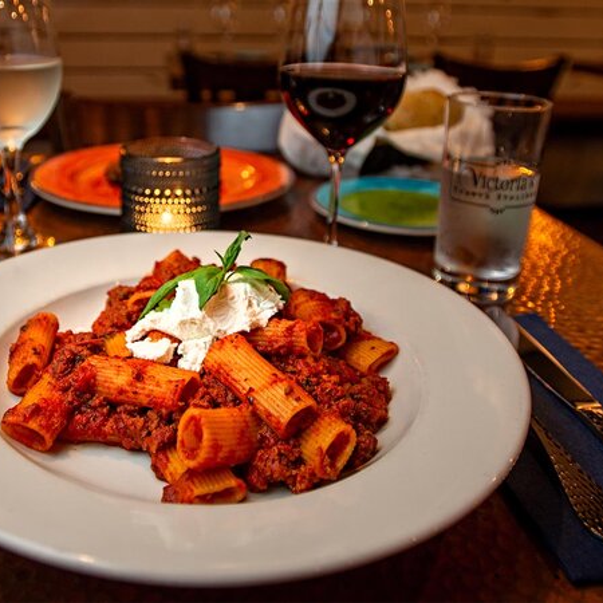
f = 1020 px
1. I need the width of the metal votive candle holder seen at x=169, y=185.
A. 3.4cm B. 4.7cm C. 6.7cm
C
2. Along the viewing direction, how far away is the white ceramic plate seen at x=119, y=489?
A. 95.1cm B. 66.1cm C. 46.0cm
C
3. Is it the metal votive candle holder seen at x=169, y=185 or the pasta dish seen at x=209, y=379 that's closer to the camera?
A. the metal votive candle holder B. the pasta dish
B
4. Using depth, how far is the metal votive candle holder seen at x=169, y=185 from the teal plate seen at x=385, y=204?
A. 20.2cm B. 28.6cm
A
